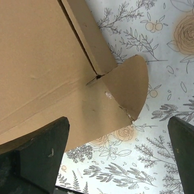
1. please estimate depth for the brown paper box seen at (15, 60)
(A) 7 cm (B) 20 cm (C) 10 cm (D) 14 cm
(B)
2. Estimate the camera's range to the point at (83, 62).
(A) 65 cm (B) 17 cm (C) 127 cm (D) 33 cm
(B)
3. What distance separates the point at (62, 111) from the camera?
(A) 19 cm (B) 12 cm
(A)
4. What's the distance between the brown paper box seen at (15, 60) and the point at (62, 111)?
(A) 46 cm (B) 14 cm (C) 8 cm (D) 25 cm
(C)
